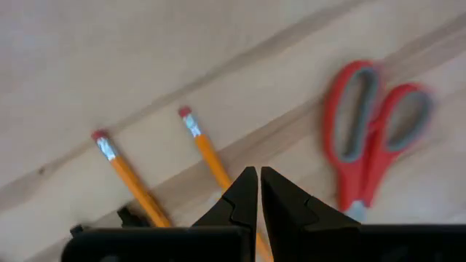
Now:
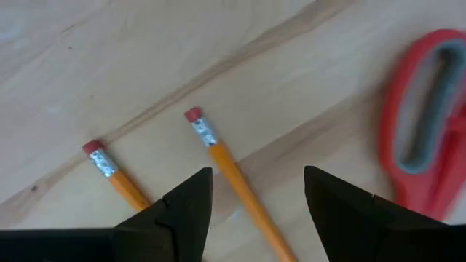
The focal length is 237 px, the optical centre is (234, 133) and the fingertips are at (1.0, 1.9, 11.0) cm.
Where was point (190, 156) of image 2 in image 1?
[179, 146]
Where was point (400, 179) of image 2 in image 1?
[340, 167]
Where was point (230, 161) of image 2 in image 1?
[212, 151]
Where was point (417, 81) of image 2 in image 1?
[349, 96]
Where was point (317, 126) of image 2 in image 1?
[280, 124]
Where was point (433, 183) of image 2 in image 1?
[364, 171]
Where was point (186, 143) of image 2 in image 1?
[176, 135]
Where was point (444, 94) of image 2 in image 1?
[366, 104]
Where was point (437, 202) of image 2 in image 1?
[368, 185]
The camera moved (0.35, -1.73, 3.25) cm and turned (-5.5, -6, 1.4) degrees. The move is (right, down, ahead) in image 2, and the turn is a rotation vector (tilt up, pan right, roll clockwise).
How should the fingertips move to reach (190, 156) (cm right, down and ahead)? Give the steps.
Same point in image 1: (179, 146)
Lens distortion: small
Corrected for the turn = (179, 146) rotated by (5.5, 6, -1.4) degrees = (205, 124)
Parallax in y = 124 - 156 = -32 px
Pixels from centre = 124 - 133 = -9 px
Depth = (focal length * move down - pixels from centre * move ahead) / parallax = (237 * (-1.73) - (-9) * 3.25) / (-32) = (-410.01 - (-29.25)) / (-32) = -380.76 / (-32) = 11.9 cm
Right of the camera = (x - centre x) * depth / focal length = (190 - 234) * 11.9 / 237 = -2.2 cm
Down from the camera = (y - centre y) * depth / focal length = (156 - 133) * 11.9 / 237 = 1.2 cm
From the fingertips = (right, down, depth) - fingertips = (-2.2, 1.2, 11.9) - (1.0, 1.9, 11.0) = (-3.2, -0.7, 0.9) cm
Between the fingers? maybe
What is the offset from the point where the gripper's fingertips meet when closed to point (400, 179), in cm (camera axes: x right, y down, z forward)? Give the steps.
Same point in image 1: (340, 167)
Lens distortion: small
Corrected for the turn = (340, 167) rotated by (5.5, 6, -1.4) degrees = (371, 142)
Parallax in y = 142 - 179 = -37 px
Pixels from centre = 142 - 133 = 9 px
Depth = (focal length * move down - pixels from centre * move ahead) / parallax = (237 * (-1.73) - 9 * 3.25) / (-37) = (-410.01 - 29.25) / (-37) = -439.26 / (-37) = 11.9 cm
Right of the camera = (x - centre x) * depth / focal length = (400 - 234) * 11.9 / 237 = 8.3 cm
Down from the camera = (y - centre y) * depth / focal length = (179 - 133) * 11.9 / 237 = 2.3 cm
From the fingertips = (right, down, depth) - fingertips = (8.3, 2.3, 11.9) - (1.0, 1.9, 11.0) = (7.3, 0.4, 0.9) cm
Between the fingers? no
